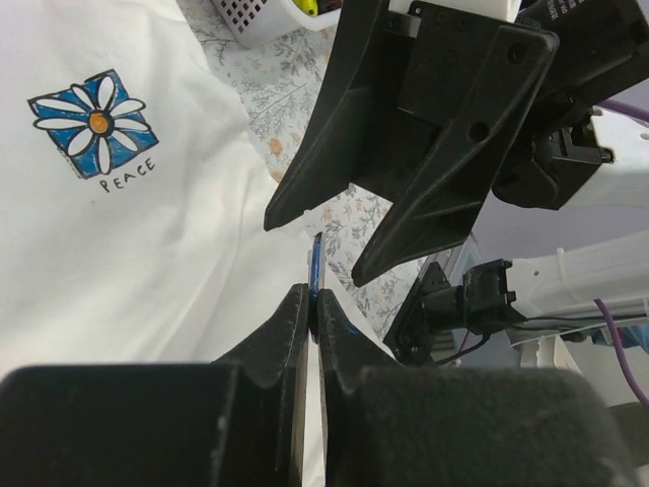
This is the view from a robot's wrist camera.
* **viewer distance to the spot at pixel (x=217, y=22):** 0.454 m.
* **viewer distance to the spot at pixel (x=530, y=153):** 0.253 m.
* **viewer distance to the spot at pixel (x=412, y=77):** 0.193 m.
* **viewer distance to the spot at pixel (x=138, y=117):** 0.338 m.
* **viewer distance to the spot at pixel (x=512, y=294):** 0.498 m.
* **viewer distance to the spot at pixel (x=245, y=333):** 0.366 m.
